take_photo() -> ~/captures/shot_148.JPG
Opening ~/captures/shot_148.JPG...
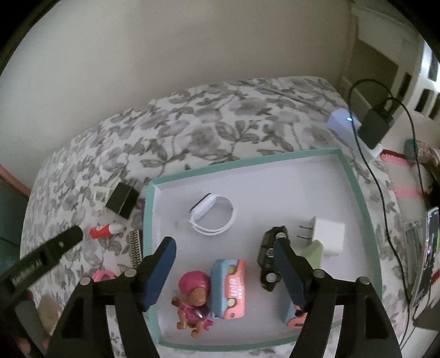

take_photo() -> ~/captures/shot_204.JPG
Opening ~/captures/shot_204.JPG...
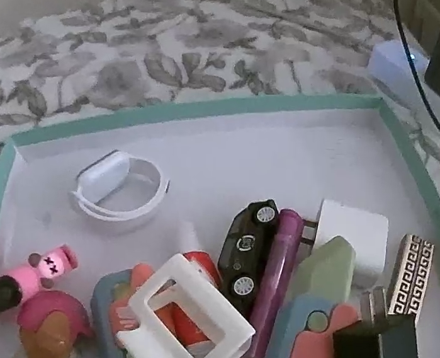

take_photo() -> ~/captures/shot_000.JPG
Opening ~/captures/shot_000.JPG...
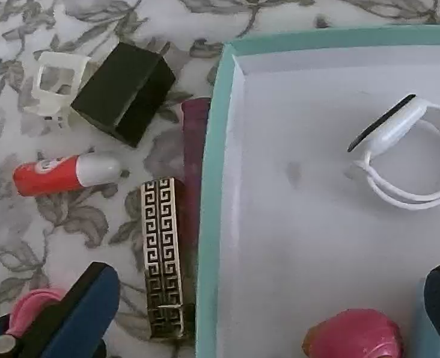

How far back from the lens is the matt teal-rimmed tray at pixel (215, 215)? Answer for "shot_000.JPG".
165 mm
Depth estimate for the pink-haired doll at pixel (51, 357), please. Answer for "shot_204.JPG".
160 mm
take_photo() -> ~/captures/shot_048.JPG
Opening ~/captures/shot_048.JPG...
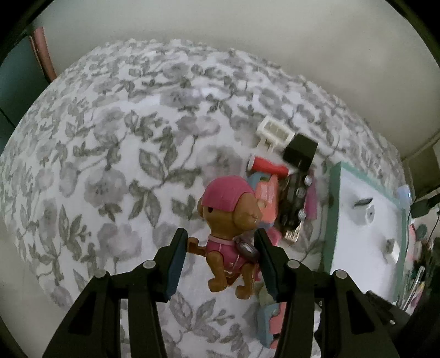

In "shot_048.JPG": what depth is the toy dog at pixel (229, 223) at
94 mm
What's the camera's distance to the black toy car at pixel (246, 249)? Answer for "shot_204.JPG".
197 mm
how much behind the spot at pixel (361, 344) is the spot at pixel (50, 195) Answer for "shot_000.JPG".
110 mm
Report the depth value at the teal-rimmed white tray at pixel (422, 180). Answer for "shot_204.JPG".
243 mm
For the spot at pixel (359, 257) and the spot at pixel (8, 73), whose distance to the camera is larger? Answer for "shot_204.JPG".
the spot at pixel (8, 73)
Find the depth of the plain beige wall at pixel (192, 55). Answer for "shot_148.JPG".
324 mm
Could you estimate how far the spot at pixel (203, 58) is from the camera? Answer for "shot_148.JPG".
334 mm
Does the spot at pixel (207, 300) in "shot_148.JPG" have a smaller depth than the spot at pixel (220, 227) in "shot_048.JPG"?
no
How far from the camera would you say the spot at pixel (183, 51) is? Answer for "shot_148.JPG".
310 mm
